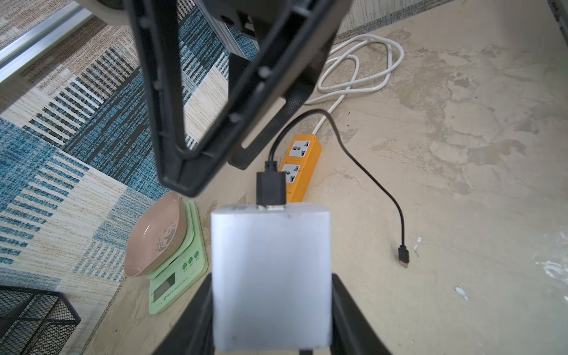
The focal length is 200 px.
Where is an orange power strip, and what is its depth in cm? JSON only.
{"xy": [302, 166], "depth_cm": 33.5}
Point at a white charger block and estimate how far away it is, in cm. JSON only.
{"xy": [270, 277], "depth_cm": 6.8}
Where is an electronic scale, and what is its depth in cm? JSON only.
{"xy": [177, 277], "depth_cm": 36.4}
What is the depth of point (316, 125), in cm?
40.1
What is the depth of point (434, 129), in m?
0.280
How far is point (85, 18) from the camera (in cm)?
42.4
